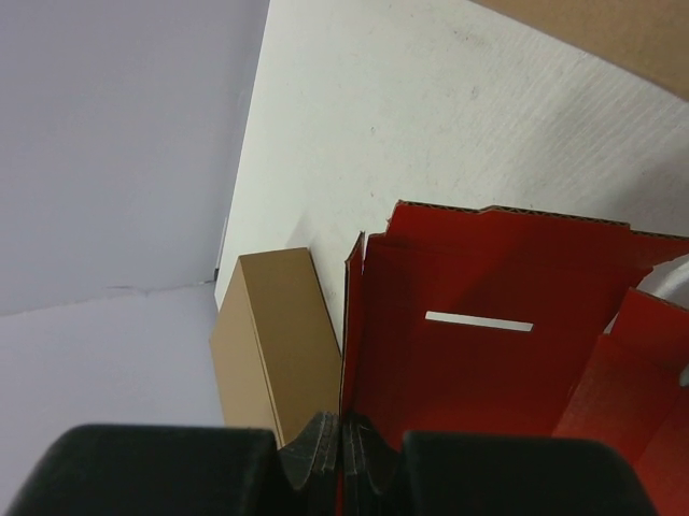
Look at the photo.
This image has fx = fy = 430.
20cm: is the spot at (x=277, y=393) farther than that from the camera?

yep

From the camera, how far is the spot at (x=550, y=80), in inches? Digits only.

6.0

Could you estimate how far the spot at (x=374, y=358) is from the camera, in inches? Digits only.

6.0

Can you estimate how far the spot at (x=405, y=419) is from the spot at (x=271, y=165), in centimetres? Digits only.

36.5

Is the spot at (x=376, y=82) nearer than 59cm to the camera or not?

yep

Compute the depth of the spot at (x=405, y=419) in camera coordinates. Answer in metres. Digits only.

0.161

